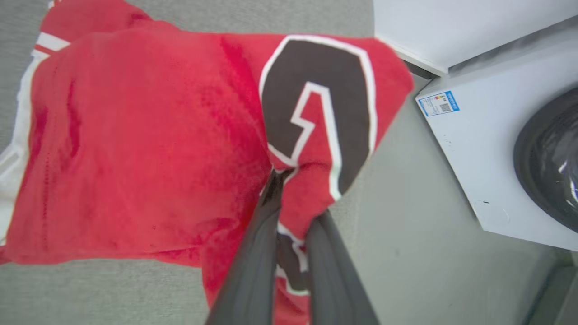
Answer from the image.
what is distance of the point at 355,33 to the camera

24.8 centimeters

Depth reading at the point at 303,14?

22.4 centimeters

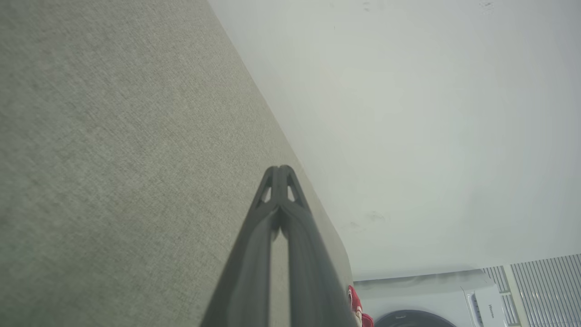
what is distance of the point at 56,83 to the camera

12.5 centimeters

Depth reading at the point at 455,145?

67.2 centimeters

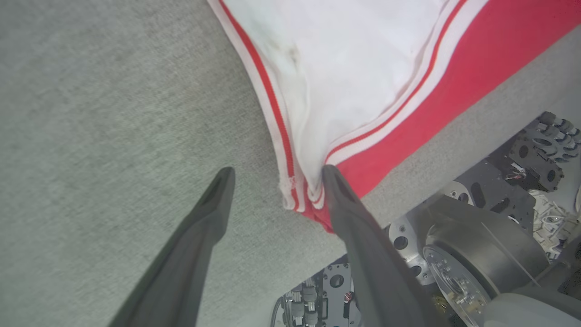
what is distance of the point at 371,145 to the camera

12.6 centimeters

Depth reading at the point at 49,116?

9.8 centimeters

